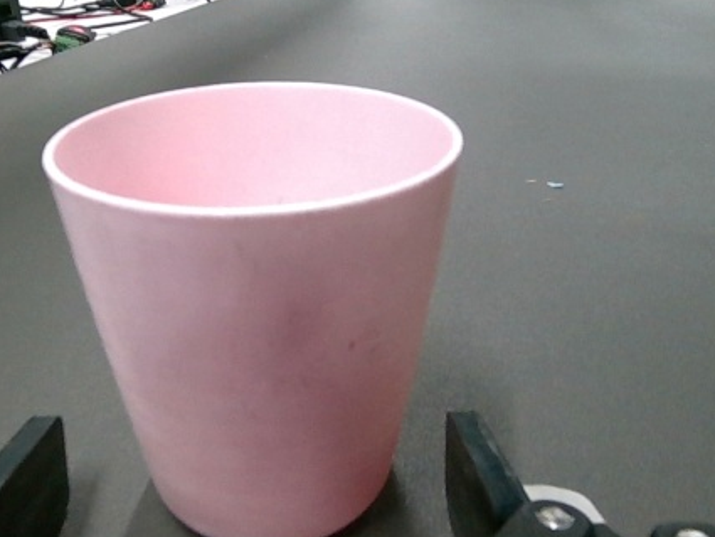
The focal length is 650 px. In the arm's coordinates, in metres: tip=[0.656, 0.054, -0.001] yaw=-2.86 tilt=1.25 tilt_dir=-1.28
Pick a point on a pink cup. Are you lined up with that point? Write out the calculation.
Pink cup: pixel (254, 224)
Where the gripper would land, going straight down: (259, 457)
Offset right in the picture ≈ 0.008 m
Offset up in the picture ≈ -0.044 m, after correcting for the viewing angle (in raw pixels, the point is above the landing spot)
Picture right, in the arm's axes = (cos(yaw), sin(yaw)) = (cos(-2.86), sin(-2.86)) = (-0.961, -0.278)
Picture up, in the arm's axes = (-sin(yaw), cos(yaw)) = (0.278, -0.961)
Move = offset right * picture right + offset up * picture up = 0.008 * (-0.961, -0.278) + (-0.044) * (0.278, -0.961) = (-0.020, 0.040) m
New position = tip + move = (0.656, 0.054) + (-0.020, 0.040) = (0.636, 0.094) m
Length of the move = sqrt((-0.020)^2 + 0.040^2) = 0.045 m
Lined up (within 0.02 m)? 0.045 >= 0.02, so no
